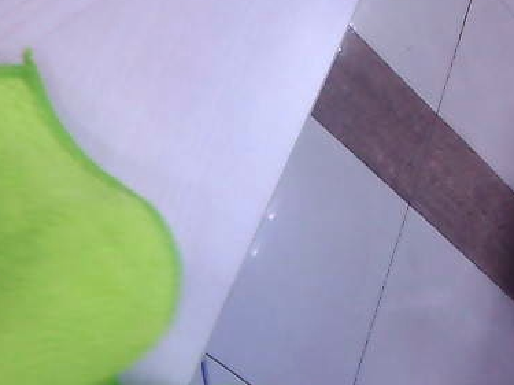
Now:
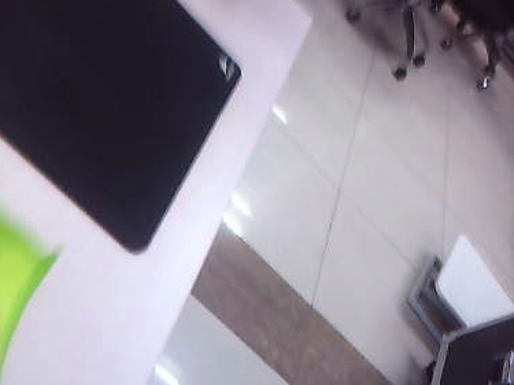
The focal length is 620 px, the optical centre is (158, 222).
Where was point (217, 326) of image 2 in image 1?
[325, 137]
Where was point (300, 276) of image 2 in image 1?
[425, 79]
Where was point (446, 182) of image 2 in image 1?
out of view
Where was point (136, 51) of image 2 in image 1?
out of view
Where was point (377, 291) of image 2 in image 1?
out of view
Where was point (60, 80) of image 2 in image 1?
out of view
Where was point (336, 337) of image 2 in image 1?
[463, 150]
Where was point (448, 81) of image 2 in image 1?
out of view
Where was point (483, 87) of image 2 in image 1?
out of view
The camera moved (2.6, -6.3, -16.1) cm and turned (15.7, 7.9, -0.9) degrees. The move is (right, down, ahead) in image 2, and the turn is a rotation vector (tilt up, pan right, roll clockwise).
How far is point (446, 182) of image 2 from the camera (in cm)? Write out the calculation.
In image 1: out of view, so can't triangulate
Depth ≈ 288.9 cm
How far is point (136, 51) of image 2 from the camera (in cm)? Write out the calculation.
In image 1: out of view, so can't triangulate
Depth ≈ 58.2 cm
